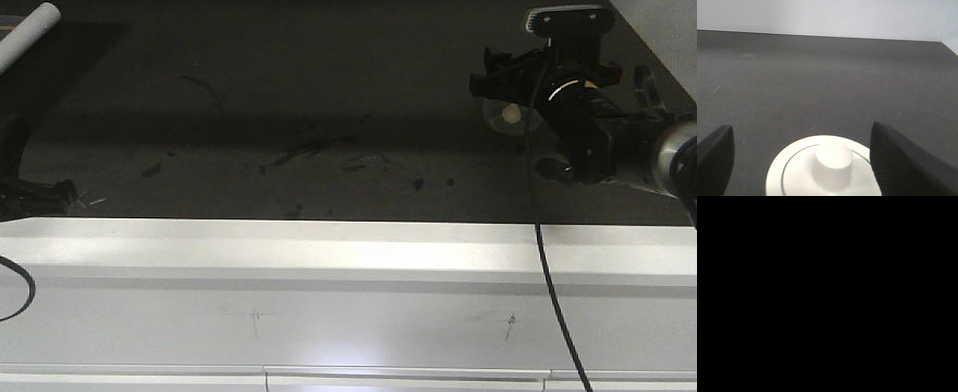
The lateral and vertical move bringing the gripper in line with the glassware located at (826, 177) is 1.4 cm to the right and 3.1 cm down.
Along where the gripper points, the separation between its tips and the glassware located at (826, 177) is 0.9 cm.
